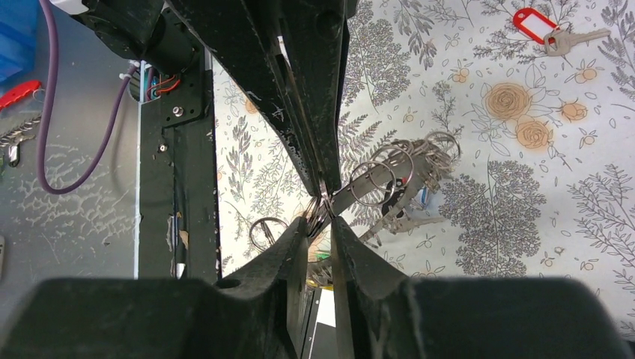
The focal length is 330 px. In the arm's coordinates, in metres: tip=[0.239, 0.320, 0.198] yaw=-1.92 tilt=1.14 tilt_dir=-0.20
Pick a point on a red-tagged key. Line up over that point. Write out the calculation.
Red-tagged key: pixel (535, 22)
Where the gripper would land: (321, 223)
Error right in the picture: about 0.164 m
Error up in the picture: about 0.213 m
Picture right, in the arm's axes = (cos(yaw), sin(yaw)) = (cos(-1.92), sin(-1.92)) = (-0.342, -0.940)
Picture up, in the arm's axes = (-sin(yaw), cos(yaw)) = (0.940, -0.342)
Move = error right * picture right + error up * picture up = 0.164 * (-0.342, -0.940) + 0.213 * (0.940, -0.342) = (0.144, -0.227) m
Goal = tip + move = (0.239, 0.320) + (0.144, -0.227) = (0.383, 0.093) m
Length of the move = sqrt(0.144^2 + (-0.227)^2) = 0.269 m
Lined up already (within 0.02 m)? 0.269 >= 0.02, so no
